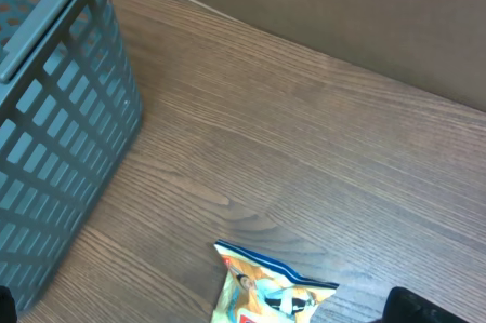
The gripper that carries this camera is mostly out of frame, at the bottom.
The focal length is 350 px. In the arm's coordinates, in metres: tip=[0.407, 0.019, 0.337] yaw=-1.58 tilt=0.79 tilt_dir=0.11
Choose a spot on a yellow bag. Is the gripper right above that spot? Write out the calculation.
Yellow bag: at (270, 299)
Where the gripper would land: (224, 304)
Gap right in the picture ≈ 0.046 m
Gap up in the picture ≈ 0.005 m
Picture right, in the arm's axes = (cos(yaw), sin(yaw)) = (cos(-1.58), sin(-1.58)) = (-0.009, -1.000)
Picture up, in the arm's axes = (-sin(yaw), cos(yaw)) = (1.000, -0.009)
Move = gap right · picture right + gap up · picture up = 0.046 · (-0.009, -1.000) + 0.005 · (1.000, -0.009) = (0.005, -0.046) m
Target = tip + move = (0.407, 0.019) + (0.005, -0.046) = (0.412, -0.027) m
Length of the move = √(0.005² + (-0.046)²) = 0.046 m
Lined up (within 0.02 m)? 0.046 ≥ 0.02, so no
